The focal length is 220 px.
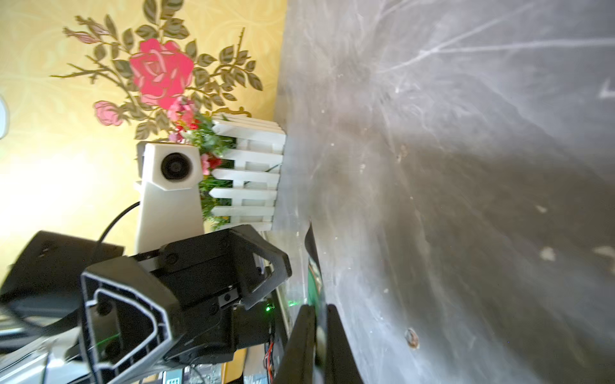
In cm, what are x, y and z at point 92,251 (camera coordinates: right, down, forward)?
(-19.4, 4.8, 18.9)

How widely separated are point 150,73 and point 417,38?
20.68 inches

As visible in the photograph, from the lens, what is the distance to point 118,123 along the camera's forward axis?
0.455 m

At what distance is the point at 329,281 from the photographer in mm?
223

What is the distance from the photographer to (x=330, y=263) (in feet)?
0.736

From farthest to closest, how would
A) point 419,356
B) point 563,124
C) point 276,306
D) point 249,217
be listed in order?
point 249,217
point 276,306
point 419,356
point 563,124

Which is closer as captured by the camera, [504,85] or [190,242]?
[504,85]

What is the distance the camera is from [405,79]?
5.59 inches

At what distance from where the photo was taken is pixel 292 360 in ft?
0.212

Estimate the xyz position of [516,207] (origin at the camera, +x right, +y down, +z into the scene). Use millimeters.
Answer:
(81, 6, 87)

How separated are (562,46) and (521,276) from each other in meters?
0.080

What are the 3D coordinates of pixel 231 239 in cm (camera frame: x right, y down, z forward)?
(-7.6, 4.1, 20.0)

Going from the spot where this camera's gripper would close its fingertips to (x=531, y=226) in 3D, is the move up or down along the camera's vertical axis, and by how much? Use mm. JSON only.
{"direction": "up", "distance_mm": 39}

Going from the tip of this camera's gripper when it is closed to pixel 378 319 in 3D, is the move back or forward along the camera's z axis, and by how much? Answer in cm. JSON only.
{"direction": "forward", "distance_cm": 5.9}

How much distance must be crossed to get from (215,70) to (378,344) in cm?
54.9

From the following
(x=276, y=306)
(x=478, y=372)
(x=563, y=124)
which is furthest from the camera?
(x=276, y=306)

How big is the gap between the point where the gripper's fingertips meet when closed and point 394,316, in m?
0.074

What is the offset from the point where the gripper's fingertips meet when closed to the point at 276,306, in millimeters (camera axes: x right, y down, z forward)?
(-68, 142, 298)

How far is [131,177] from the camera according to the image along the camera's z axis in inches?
19.55

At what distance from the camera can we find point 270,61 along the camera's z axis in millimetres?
511

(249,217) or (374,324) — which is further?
(249,217)

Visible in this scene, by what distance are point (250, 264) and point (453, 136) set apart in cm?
17.6

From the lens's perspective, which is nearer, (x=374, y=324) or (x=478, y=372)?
(x=478, y=372)

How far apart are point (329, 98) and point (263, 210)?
27.1 centimetres

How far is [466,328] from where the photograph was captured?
10.1 centimetres

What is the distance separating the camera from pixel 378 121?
0.165m

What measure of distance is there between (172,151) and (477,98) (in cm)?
19.8
